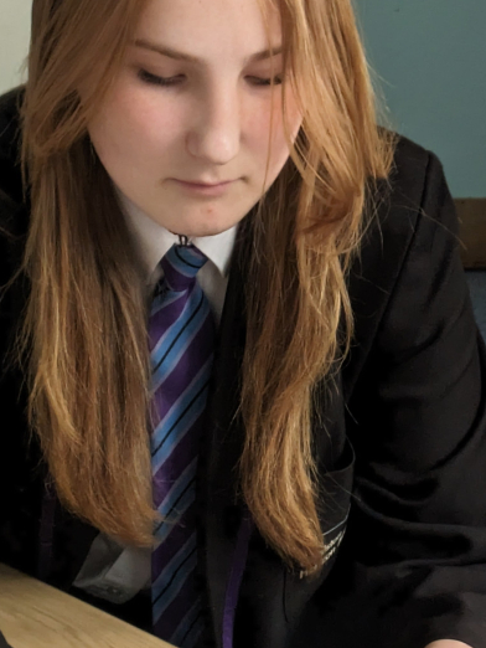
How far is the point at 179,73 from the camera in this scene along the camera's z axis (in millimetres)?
843

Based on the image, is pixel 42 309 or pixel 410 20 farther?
pixel 410 20

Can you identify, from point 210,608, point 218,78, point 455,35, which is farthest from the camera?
point 455,35

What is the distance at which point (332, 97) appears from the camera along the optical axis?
90 centimetres

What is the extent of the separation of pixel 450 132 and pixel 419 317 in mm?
3341

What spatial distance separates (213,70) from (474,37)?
11.5 feet

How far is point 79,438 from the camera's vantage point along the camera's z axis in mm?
950

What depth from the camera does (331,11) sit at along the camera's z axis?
90 cm

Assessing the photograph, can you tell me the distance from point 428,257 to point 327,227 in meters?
0.11

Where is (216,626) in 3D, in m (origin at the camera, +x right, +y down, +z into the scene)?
(-0.02, 0.23, 0.98)

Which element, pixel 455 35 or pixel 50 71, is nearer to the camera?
pixel 50 71

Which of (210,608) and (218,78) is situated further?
(210,608)

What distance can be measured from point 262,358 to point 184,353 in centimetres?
7

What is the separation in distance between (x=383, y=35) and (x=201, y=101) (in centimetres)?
348

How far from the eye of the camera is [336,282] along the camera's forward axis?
0.97m

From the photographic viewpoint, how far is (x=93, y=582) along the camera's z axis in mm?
1087

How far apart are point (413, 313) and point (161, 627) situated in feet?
1.05

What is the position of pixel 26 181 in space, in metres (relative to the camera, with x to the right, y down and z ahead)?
(-0.16, -0.11, 0.99)

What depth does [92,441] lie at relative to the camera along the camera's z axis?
3.12 feet

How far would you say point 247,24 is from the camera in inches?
32.8

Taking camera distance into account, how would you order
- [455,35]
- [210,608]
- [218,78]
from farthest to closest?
[455,35] → [210,608] → [218,78]

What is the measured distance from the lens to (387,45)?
420 centimetres

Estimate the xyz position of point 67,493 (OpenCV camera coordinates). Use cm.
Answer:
(-13, 12, 94)
